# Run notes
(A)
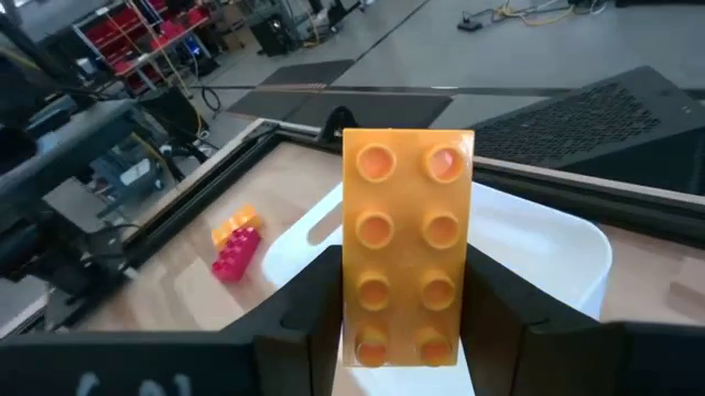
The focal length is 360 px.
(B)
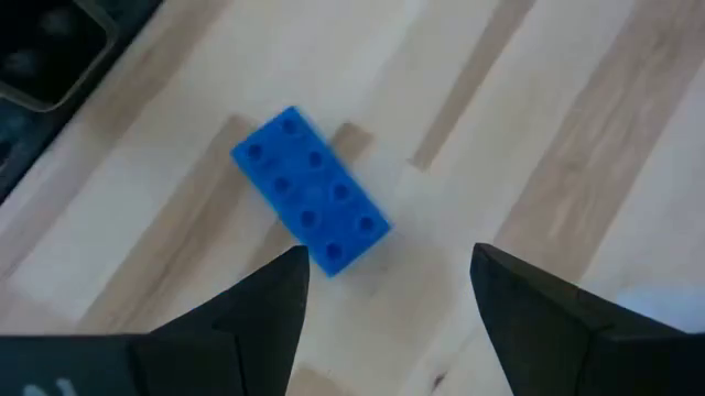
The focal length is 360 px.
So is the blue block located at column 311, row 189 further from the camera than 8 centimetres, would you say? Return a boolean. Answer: True
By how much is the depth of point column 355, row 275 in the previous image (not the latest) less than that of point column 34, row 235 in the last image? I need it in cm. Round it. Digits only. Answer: 5
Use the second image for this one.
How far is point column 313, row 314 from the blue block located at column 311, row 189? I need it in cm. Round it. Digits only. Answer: 5
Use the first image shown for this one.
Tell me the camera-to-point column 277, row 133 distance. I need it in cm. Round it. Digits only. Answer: 62
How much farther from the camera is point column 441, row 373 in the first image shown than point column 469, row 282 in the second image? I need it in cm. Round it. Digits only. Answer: 8
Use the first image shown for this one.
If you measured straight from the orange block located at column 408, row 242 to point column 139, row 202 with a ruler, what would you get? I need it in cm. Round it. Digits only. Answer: 372
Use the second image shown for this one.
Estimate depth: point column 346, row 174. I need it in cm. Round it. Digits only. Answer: 13
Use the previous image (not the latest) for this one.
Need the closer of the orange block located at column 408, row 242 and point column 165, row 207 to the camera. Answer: orange block located at column 408, row 242
